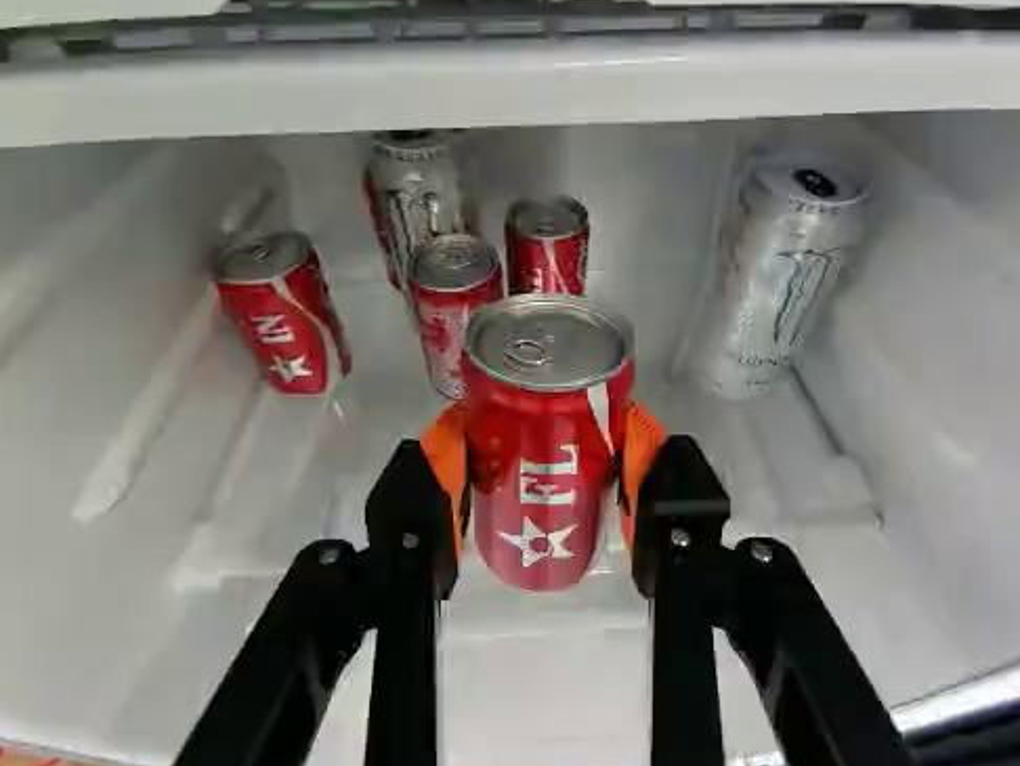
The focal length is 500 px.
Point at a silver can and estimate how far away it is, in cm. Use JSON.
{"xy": [794, 225], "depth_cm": 26.9}
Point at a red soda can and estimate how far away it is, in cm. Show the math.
Position in the image: (546, 229)
Endpoints: (506, 245), (586, 245)
Apparent size = 586 - 506 = 80 px
Physical size ≈ 5.3 cm
Depth = focal length * physical size / apparent size = 500 * 5.3 / 80 = 33.1 cm
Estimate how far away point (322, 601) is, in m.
0.113
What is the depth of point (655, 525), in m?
0.130
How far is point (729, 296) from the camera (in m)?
0.319
